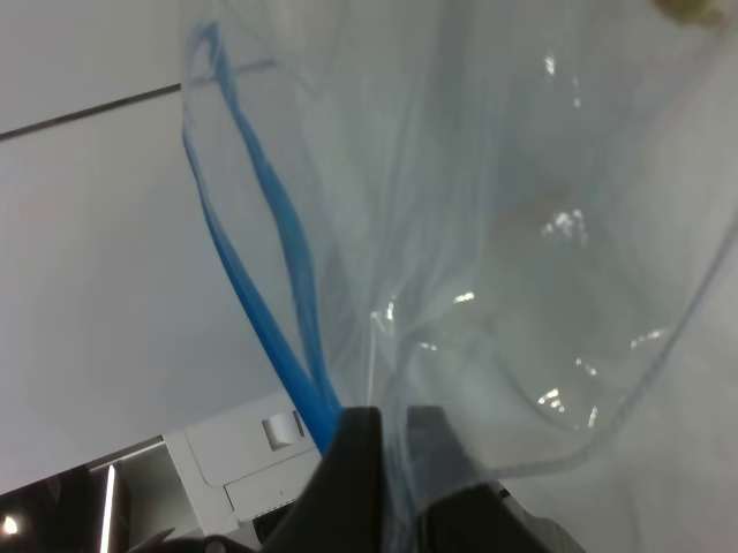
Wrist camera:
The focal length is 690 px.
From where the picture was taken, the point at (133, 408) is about 71.4cm away.
